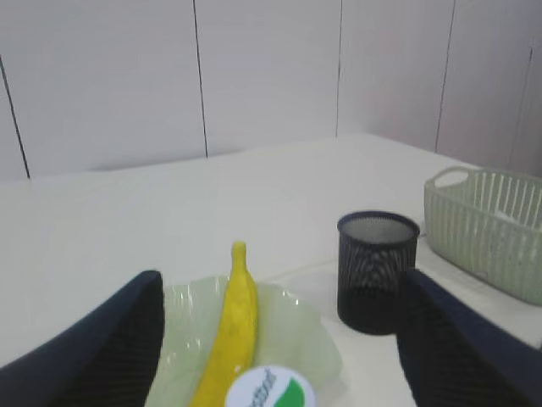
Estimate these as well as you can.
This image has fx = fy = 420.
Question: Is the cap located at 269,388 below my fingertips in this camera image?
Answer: yes

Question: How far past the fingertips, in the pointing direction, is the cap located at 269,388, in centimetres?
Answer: 1.2 cm

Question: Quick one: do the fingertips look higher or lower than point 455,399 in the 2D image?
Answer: higher

